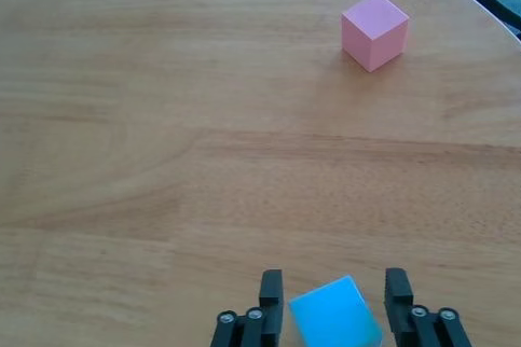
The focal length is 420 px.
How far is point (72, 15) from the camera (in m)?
0.328
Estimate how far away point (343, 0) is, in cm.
31.2
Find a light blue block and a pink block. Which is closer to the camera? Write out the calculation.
Light blue block: pixel (340, 330), depth ≈ 15.9 cm
Pink block: pixel (373, 25), depth ≈ 25.7 cm
Depths: 15.9 < 25.7
Answer: light blue block
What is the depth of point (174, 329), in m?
0.211
